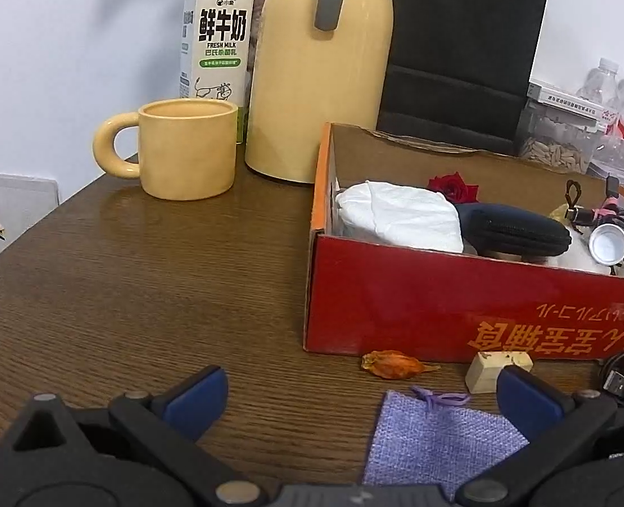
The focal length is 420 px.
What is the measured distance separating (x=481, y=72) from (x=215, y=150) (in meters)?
0.345

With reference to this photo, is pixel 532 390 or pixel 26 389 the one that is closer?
pixel 532 390

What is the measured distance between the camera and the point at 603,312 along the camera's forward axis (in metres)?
0.195

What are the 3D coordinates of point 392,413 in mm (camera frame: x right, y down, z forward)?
(35, 72, 179)

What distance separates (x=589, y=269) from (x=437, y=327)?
0.447 feet

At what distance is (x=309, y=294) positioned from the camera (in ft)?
0.663

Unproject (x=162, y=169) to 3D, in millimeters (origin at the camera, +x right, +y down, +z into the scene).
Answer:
(-133, -74, 354)

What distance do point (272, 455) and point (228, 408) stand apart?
0.032 metres

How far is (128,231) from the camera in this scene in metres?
0.313

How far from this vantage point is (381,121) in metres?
0.525

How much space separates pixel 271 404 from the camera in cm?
18.8

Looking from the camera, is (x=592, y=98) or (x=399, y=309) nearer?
(x=399, y=309)

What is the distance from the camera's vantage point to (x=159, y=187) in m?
0.363

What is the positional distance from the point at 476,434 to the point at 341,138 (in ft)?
0.948

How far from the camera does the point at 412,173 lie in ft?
1.298

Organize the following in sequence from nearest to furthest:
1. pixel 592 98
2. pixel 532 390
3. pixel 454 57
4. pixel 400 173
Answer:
pixel 532 390
pixel 400 173
pixel 454 57
pixel 592 98

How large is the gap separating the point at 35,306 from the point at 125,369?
8.9cm

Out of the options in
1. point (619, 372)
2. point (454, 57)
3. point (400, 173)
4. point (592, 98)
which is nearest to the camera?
point (619, 372)

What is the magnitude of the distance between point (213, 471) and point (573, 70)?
721 millimetres

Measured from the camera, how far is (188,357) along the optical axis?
20.8 cm

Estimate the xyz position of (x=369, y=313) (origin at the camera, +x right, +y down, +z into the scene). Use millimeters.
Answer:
(28, 29, 204)

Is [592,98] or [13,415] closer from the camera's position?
[13,415]

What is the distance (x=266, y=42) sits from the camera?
14.99 inches
